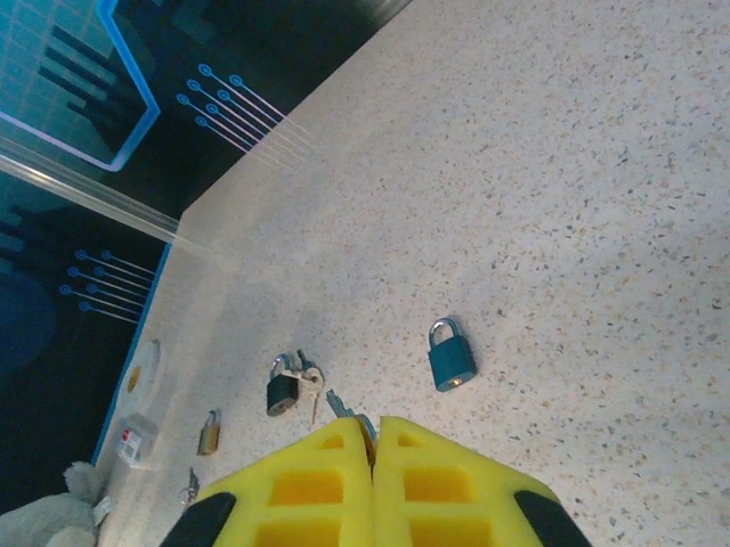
the spot at pixel <379, 105> distance to camera (inches) ... 18.2
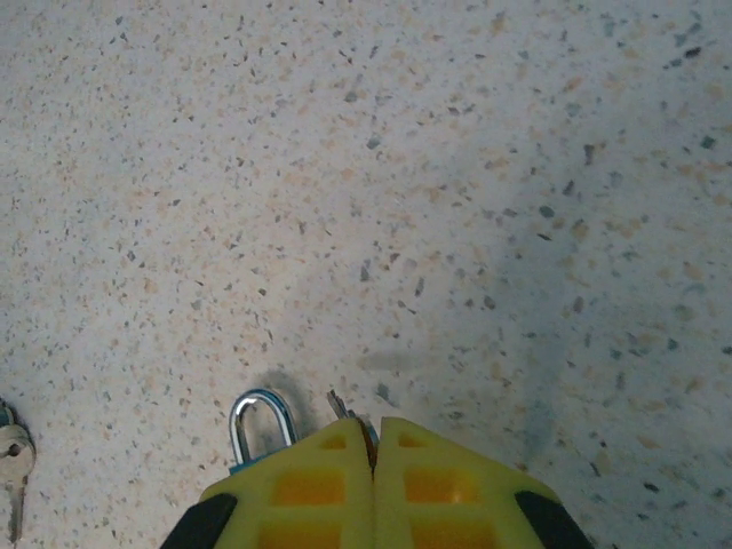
the spot at pixel <168, 502> distance to camera (inches) ... 5.6
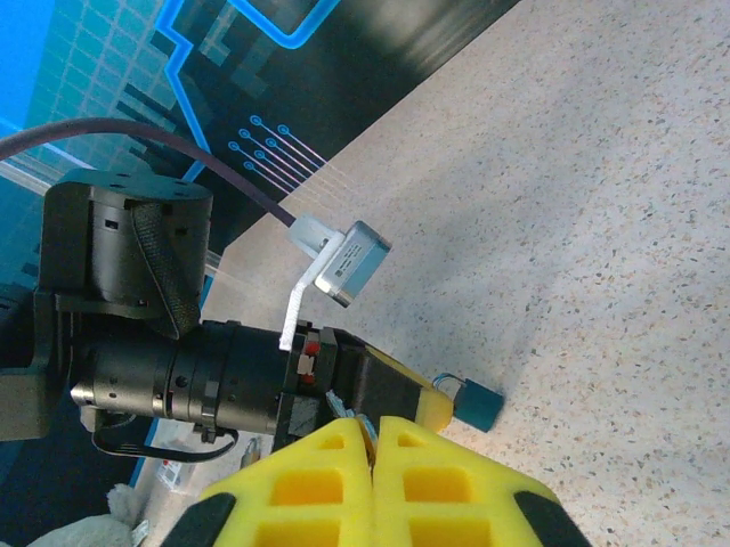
the spot at pixel <129, 476> distance to camera (inches) ... 30.8
